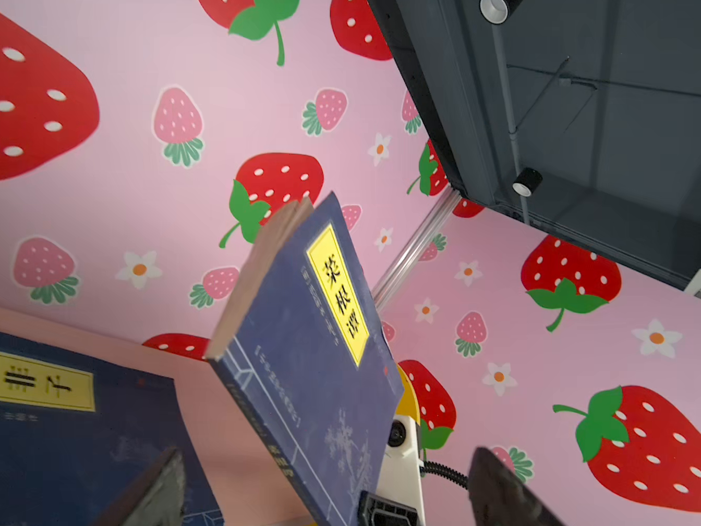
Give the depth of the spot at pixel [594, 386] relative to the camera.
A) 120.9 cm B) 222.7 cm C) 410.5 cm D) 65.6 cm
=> D
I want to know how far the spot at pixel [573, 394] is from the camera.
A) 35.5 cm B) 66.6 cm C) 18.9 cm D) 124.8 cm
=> B
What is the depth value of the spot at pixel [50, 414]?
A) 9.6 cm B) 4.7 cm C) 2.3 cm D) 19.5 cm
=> D
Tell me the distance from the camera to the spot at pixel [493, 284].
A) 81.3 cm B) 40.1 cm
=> A
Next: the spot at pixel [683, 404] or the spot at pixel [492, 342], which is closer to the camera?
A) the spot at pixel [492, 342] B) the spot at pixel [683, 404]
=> B
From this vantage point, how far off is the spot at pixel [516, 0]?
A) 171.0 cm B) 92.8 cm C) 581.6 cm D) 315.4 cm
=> A
